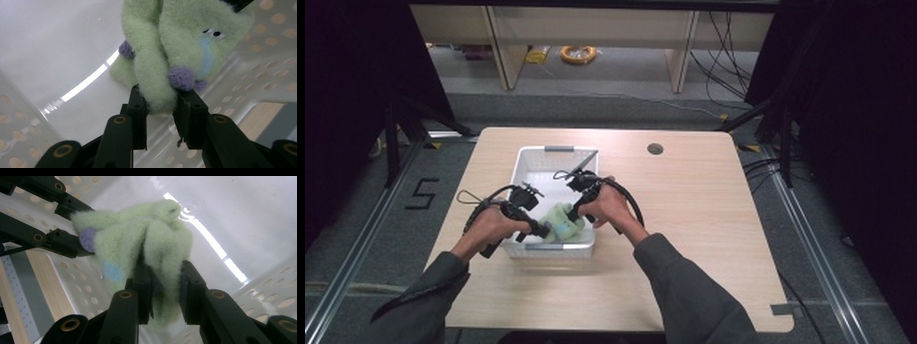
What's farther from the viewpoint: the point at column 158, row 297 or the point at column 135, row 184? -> point at column 135, row 184
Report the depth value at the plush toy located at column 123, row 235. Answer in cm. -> 9.0
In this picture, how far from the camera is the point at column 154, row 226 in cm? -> 8.4
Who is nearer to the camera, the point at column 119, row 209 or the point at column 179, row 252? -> point at column 179, row 252
